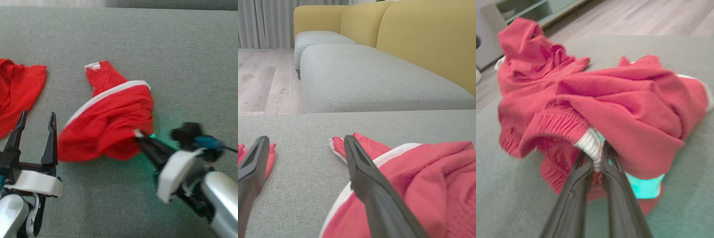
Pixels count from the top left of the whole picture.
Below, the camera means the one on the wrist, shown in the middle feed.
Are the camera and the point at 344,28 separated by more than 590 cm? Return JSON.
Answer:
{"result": false}
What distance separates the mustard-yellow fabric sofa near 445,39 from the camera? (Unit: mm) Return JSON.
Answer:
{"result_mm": 959}
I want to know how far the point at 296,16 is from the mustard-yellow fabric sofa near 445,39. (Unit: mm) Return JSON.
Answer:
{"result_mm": 2369}
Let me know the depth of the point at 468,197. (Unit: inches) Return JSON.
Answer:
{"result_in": 5.6}
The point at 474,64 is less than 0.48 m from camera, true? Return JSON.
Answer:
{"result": false}
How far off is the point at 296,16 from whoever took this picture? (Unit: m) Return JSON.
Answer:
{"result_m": 2.628}
